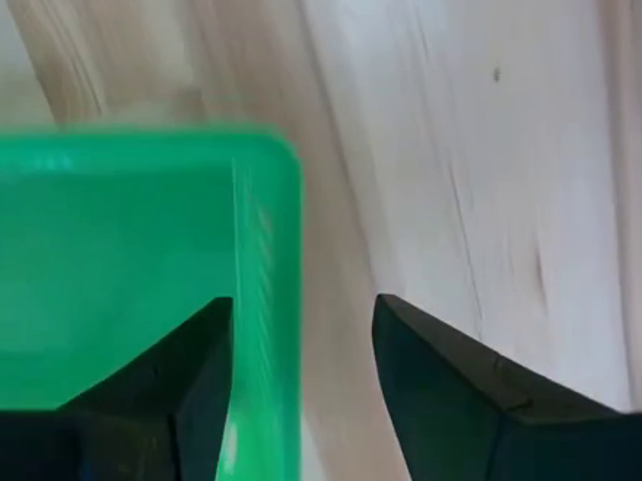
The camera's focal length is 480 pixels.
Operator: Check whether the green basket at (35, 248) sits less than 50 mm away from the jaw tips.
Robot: no
